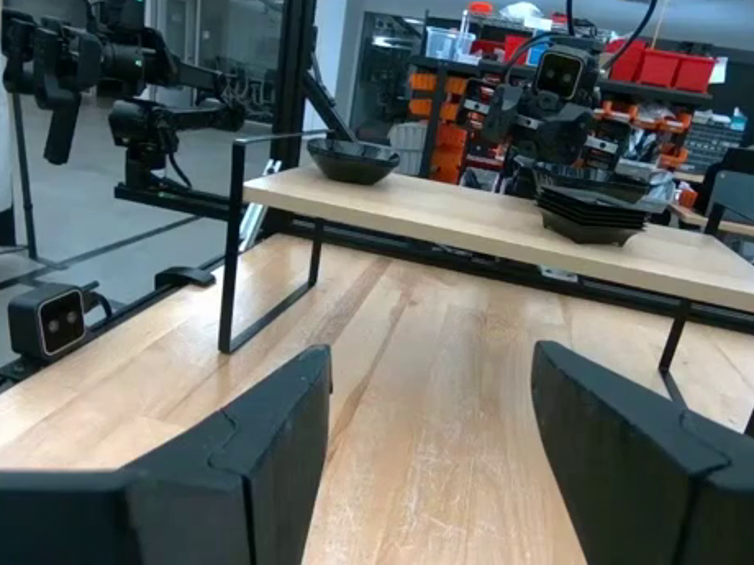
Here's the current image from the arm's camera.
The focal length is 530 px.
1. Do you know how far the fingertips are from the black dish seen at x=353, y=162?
Around 0.379 m, I'd say.
